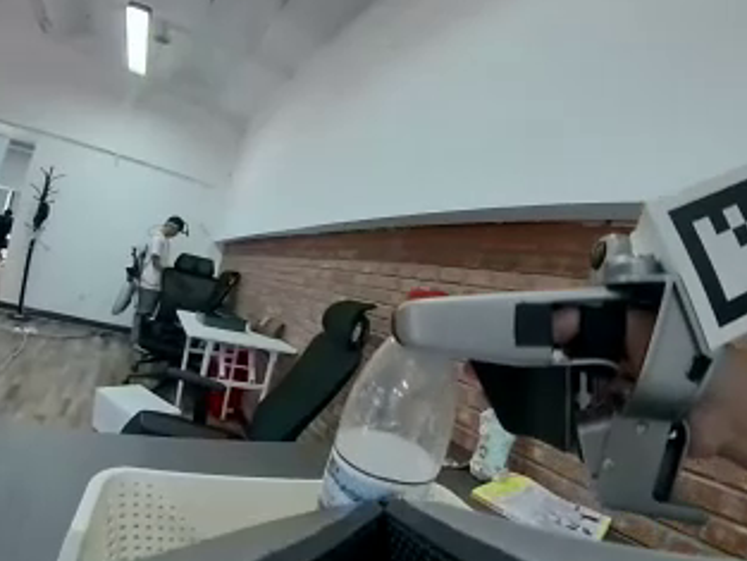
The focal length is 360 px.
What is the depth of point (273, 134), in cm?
303.1
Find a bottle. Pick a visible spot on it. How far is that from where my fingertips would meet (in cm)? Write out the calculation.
Where the fingertips would meet: pixel (401, 491), depth ≈ 11.0 cm
Bottle: pixel (402, 407), depth ≈ 17.6 cm
Forward = object depth - fingertip depth = 17.6 - 11.0 = 6.6 cm
Right of the fingertips ≈ 0.5 cm
Down from the fingertips ≈ -1.3 cm
Total distance = sqrt(forward^2 + right^2 + down^2) = sqrt(6.6^2 + 0.5^2 + (-1.3)^2) = 6.7 cm
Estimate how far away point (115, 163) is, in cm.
361.5
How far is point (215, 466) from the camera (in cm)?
55.3
